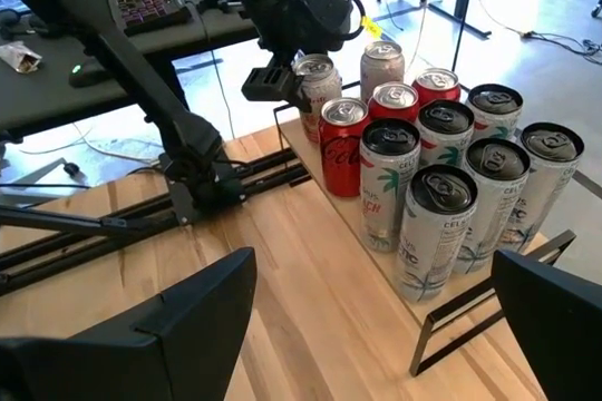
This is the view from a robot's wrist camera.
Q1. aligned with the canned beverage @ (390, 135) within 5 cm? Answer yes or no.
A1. Yes.

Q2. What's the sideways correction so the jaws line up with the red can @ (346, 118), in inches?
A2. Left 0.6 in.

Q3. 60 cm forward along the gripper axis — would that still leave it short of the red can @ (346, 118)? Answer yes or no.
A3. No.

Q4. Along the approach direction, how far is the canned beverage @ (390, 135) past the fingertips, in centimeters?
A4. 24.1 cm.

